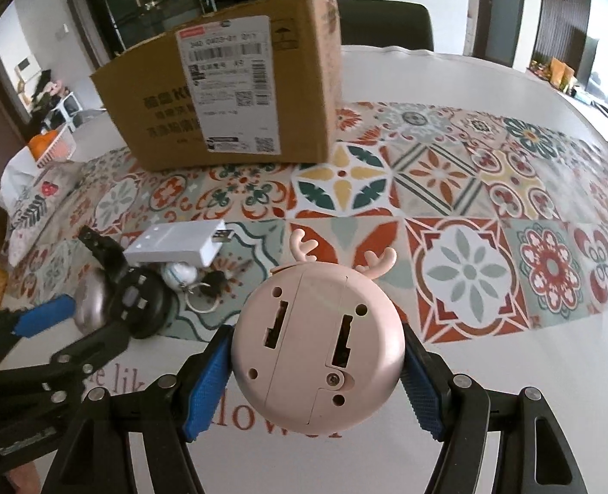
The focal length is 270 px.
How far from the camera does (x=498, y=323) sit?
14.1cm

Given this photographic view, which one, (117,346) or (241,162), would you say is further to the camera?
(241,162)

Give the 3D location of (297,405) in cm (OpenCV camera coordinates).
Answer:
(-0.3, 5.6, 8.2)

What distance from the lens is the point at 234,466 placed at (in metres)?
0.120

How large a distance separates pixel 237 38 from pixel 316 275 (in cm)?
17.0

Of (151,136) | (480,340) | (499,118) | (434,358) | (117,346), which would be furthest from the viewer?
(499,118)

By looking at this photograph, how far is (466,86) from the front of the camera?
12.72 inches

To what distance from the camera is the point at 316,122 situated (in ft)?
0.648

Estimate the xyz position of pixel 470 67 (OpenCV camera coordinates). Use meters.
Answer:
(0.341, -0.382, 0.376)

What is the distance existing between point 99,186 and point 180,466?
41.8cm

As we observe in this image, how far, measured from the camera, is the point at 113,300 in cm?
16.7

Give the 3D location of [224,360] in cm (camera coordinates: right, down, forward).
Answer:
(-3.2, 4.5, 9.6)

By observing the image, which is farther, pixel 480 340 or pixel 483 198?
pixel 483 198

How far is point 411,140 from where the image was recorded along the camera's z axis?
0.247 metres

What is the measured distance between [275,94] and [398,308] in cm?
17.9

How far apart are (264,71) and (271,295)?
160mm

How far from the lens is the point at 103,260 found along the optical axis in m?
0.185

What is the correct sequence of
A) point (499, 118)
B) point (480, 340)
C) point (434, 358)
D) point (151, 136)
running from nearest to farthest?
point (434, 358) → point (480, 340) → point (151, 136) → point (499, 118)

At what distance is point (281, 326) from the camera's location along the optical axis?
99 mm

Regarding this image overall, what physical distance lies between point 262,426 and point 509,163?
334 millimetres

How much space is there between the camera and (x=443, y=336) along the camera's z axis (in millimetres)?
145

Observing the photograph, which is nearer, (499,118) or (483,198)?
(483,198)

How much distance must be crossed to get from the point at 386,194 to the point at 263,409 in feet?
0.607
